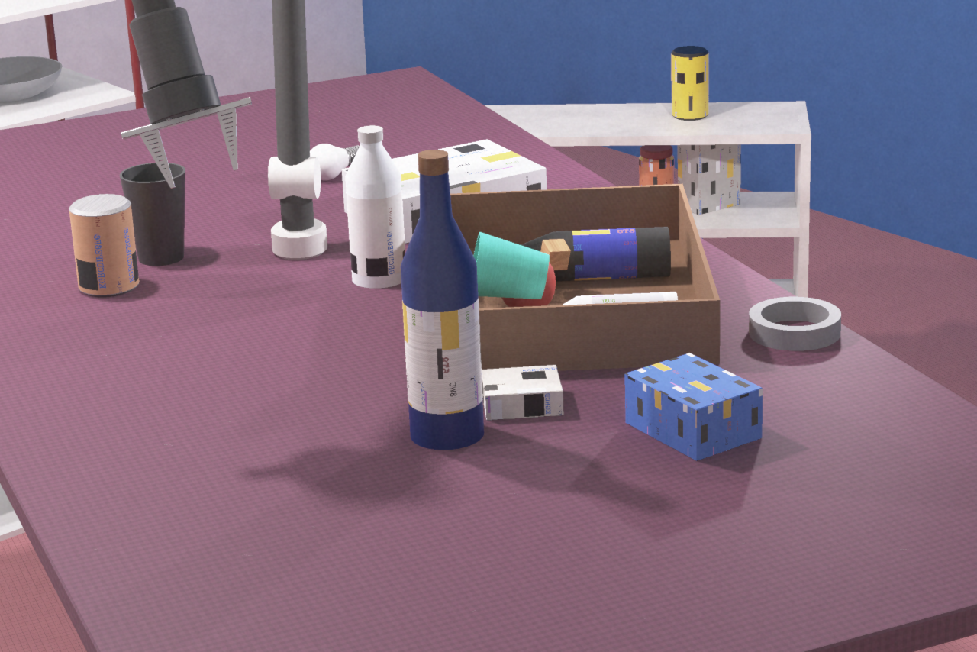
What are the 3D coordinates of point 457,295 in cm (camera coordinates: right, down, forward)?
(-3.0, -3.0, 210.5)

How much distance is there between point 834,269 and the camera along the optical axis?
508.7 cm

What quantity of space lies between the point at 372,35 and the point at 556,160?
3836 mm

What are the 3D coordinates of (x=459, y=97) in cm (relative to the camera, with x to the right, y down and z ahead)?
(-4.6, -35.9, 335.5)

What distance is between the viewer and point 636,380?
2169 mm

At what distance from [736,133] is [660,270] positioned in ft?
4.053

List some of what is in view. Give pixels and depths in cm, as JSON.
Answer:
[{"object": "box", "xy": [522, 392], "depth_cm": 221.7}, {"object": "bulb", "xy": [333, 159], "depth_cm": 296.4}]

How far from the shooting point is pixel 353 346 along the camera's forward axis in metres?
2.425

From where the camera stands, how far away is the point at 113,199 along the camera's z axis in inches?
102.37

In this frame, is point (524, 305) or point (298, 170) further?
point (298, 170)

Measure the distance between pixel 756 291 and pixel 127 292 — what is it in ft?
2.498

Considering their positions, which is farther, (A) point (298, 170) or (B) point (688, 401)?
(A) point (298, 170)

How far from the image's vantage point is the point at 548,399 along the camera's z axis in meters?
2.221

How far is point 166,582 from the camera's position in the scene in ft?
6.330

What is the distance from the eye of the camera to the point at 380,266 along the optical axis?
8.477ft

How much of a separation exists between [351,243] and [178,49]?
0.509 metres

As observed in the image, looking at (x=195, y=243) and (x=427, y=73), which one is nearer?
(x=195, y=243)

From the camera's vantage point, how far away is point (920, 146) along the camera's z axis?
515.5 centimetres
